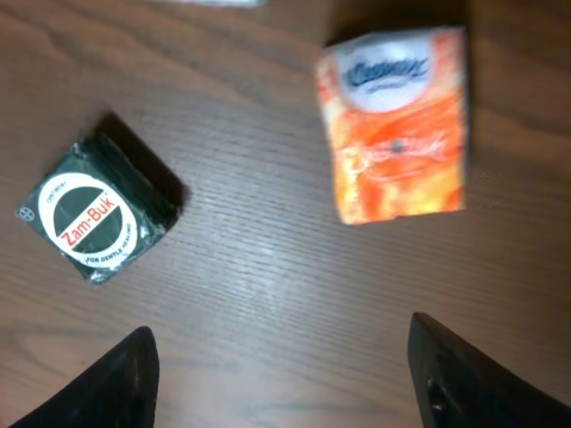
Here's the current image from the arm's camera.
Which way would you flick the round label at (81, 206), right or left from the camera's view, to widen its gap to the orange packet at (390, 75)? Left.
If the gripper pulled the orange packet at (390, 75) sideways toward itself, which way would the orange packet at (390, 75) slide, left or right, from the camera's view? Left.
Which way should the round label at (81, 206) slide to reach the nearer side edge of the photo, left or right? Left.
